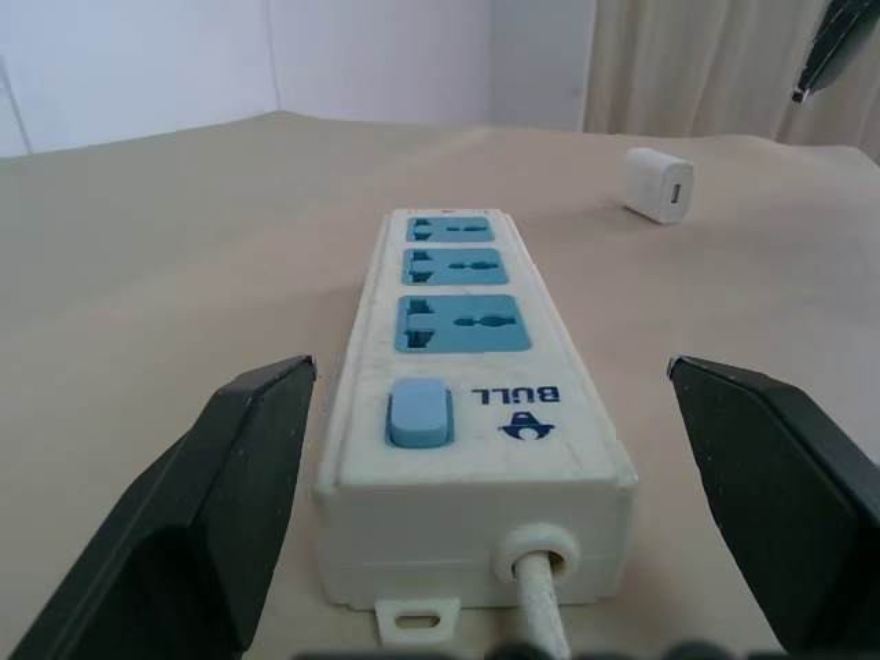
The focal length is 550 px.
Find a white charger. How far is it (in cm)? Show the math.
Pixel: (657, 179)
Opposite edges: (649, 217), (662, 153)
Size in the image = √((662 - 649)² + (217 - 153)²) = 65 px
True size ≈ 3.6 cm
Depth = focal length × true size / size in the image = 550 × 3.6 / 65 = 30.5 cm
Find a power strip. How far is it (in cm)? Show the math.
Pixel: (472, 453)
Opposite edges: (326, 427), (612, 427)
Size in the image = 612 - 326 = 286 px
True size ≈ 5.2 cm
Depth = focal length × true size / size in the image = 550 × 5.2 / 286 = 10.0 cm
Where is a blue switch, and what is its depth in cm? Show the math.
Pixel: (420, 406)
Opposite edges: (388, 413), (451, 413)
Size in the image = 451 - 388 = 63 px
True size ≈ 1.1 cm
Depth = focal length × true size / size in the image = 550 × 1.1 / 63 = 9.6 cm
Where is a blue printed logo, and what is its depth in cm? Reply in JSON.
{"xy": [524, 420], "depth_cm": 9.9}
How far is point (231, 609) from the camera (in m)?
0.065
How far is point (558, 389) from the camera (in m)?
0.108
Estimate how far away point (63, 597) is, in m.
0.054
